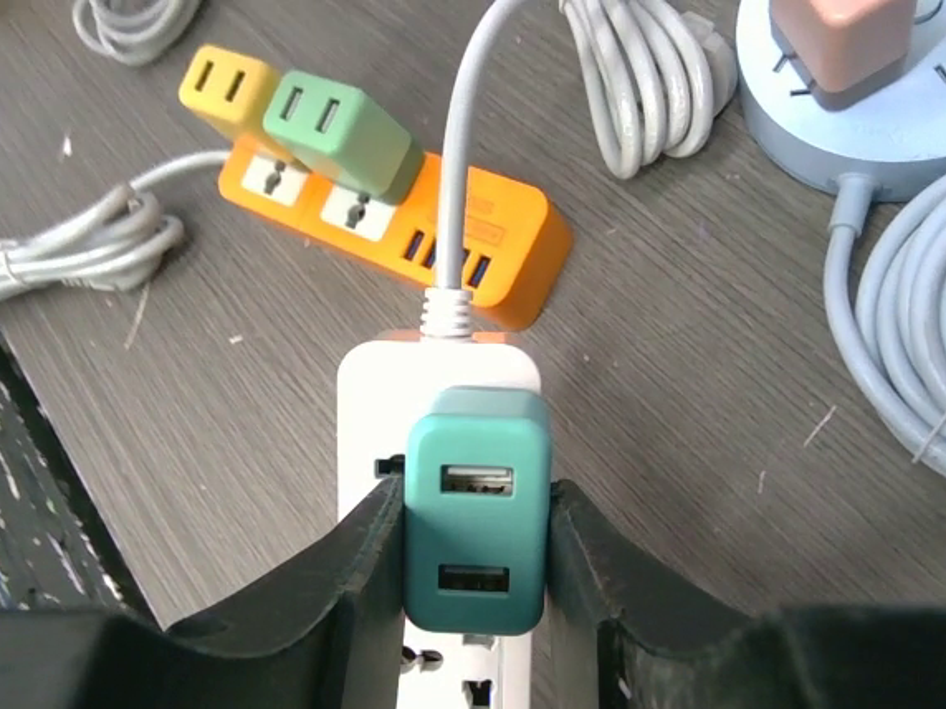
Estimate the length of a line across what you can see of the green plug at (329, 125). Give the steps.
Real span ~ 5.7 cm
Endpoints: (274, 96), (417, 173)
Span in the image = sqrt((417 - 274)**2 + (173 - 96)**2) = 162 px
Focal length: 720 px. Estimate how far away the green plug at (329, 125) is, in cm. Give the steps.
Depth = focal length * real span / span in the image = 720 * 5.7 / 162 = 25.3 cm
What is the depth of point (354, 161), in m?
0.25
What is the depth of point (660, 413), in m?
0.26
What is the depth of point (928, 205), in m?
0.21
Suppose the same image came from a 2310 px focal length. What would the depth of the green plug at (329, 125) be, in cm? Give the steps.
Depth = focal length * real span / span in the image = 2310 * 5.7 / 162 = 81.3 cm
